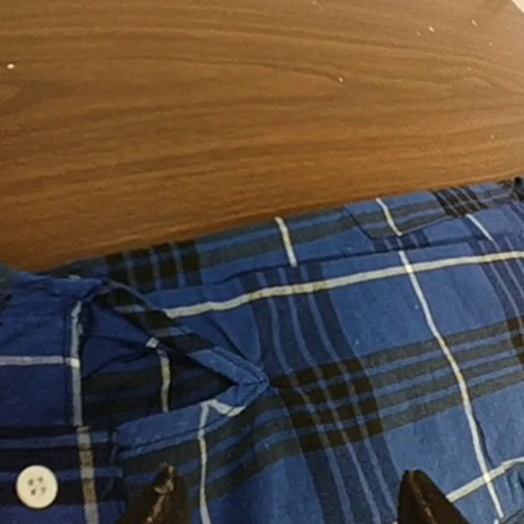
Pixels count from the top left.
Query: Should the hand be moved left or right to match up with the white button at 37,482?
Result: Left
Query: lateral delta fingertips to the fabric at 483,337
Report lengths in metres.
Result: Right 0.090 m
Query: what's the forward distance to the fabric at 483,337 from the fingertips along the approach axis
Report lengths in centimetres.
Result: ~11.1 cm
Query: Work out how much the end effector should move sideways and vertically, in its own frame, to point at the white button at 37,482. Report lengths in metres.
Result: Left 0.074 m / down 0.022 m
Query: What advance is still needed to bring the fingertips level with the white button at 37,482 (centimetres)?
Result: ~1.2 cm
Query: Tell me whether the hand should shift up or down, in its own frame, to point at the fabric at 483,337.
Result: Down
